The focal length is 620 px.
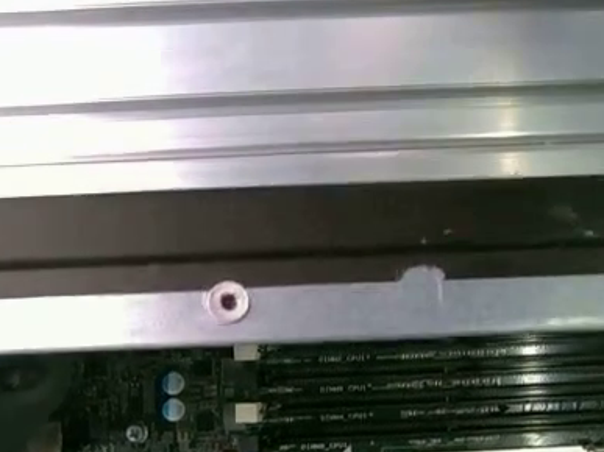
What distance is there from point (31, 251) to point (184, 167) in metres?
0.18

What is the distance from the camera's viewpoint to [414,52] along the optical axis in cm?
26.1

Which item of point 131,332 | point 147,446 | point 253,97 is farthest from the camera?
point 253,97

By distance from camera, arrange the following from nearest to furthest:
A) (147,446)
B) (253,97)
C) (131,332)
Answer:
(131,332), (147,446), (253,97)

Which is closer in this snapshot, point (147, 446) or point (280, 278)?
point (280, 278)

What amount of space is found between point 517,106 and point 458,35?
0.126 ft

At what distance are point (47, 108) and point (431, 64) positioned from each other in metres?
0.16

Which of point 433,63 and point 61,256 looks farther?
point 433,63

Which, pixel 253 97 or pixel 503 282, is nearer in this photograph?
pixel 503 282

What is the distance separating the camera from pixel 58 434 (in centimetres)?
18.7

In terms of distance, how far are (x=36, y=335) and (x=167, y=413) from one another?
5.64 inches

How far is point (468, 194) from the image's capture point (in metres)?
0.07

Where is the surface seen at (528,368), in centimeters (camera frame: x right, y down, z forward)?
(8.0, 5.1, 21.6)

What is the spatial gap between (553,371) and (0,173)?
0.23 m

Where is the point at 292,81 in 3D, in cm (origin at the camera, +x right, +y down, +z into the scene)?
(-0.4, -5.8, 25.8)

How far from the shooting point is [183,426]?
21.2 cm

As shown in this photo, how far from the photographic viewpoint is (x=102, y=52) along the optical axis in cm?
25.8

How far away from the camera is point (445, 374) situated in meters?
0.21

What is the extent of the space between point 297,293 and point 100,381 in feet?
0.54

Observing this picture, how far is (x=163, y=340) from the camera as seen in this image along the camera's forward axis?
0.07 m

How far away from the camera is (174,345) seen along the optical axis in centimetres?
7.2

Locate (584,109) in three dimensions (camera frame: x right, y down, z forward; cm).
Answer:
(11.6, -4.8, 26.0)

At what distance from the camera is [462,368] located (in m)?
0.22
